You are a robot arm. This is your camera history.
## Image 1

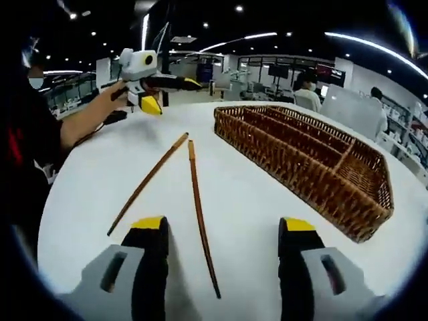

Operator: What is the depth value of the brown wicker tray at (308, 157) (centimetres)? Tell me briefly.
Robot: I'd estimate 13.1 centimetres.
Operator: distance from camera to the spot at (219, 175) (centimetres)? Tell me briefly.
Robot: Depth: 18.5 centimetres.
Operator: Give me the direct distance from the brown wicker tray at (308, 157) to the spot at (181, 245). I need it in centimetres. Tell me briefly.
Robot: About 15.2 centimetres, straight-line.
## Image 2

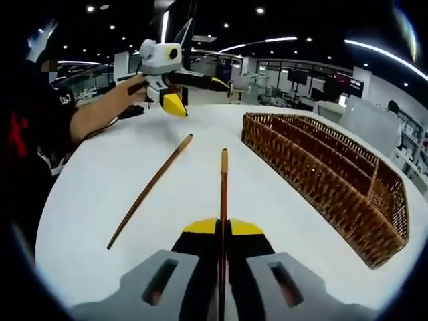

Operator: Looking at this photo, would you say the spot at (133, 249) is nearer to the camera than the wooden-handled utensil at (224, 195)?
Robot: yes
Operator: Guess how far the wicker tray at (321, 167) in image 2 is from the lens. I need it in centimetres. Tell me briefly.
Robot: Its depth is about 12.8 centimetres.
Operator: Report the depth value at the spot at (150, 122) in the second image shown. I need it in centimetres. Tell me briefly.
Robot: About 33.6 centimetres from the camera.
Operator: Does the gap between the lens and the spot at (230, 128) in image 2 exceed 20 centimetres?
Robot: yes
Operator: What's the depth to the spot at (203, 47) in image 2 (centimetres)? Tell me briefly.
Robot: I'd say 462.9 centimetres.
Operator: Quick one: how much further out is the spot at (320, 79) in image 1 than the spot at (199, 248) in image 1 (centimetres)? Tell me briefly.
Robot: That's about 183.5 centimetres.
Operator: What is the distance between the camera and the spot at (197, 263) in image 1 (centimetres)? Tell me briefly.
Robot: 9.1 centimetres from the camera.
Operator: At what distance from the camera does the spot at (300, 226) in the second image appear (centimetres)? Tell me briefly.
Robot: The camera is 11.8 centimetres from the spot at (300, 226) in the second image.
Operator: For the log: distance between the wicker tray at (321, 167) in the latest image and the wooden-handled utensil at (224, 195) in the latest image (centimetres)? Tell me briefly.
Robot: About 11.3 centimetres, straight-line.
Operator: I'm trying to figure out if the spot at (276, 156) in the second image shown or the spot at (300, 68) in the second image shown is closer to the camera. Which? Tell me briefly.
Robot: It's the spot at (276, 156) in the second image shown.
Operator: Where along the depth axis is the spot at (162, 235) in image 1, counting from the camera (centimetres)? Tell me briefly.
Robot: Around 8.0 centimetres.
